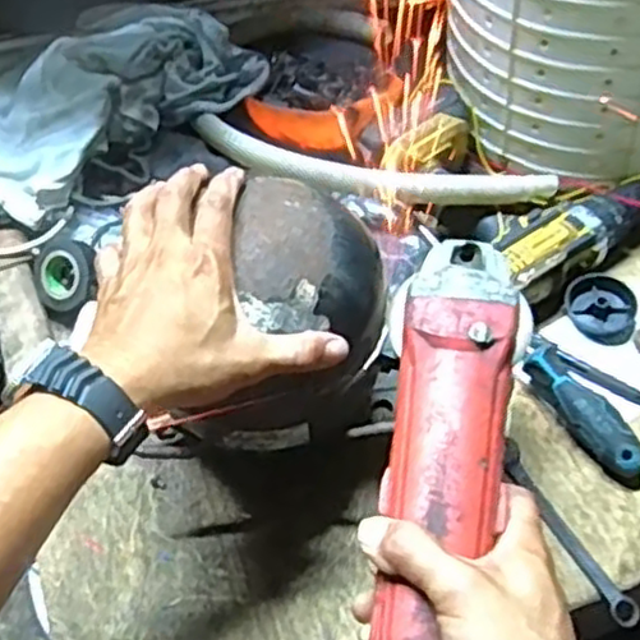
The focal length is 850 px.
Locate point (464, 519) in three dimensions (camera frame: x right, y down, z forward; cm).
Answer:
(7.1, 9.8, 42.2)

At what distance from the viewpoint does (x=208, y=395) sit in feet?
1.54

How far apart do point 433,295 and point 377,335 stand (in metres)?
0.09

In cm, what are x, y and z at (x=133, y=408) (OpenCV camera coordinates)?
(-9.5, 4.5, 42.8)

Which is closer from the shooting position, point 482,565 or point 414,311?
point 482,565

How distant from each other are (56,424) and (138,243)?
0.14m

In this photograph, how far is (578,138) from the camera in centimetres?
74.7

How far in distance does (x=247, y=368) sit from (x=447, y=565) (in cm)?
15.6

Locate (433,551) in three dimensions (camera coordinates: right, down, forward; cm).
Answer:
(5.2, 10.7, 39.5)

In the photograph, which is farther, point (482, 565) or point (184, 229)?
point (184, 229)

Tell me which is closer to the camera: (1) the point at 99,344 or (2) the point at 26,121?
(1) the point at 99,344

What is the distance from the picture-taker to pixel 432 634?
391 millimetres

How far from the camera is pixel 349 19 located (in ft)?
2.87

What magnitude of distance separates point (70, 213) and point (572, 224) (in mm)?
435

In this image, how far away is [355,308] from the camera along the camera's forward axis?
526 mm

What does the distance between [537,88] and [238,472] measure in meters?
0.41

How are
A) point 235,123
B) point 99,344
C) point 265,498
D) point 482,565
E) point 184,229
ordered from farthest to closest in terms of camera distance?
point 235,123 > point 265,498 > point 184,229 > point 99,344 > point 482,565

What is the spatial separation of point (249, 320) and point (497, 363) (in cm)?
14.4

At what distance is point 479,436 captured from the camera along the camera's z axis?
17.62 inches

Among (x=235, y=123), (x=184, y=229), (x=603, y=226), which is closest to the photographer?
(x=184, y=229)

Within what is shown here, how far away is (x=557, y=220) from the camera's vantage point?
716mm

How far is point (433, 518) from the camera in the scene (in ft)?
1.39

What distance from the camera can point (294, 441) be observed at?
574 mm
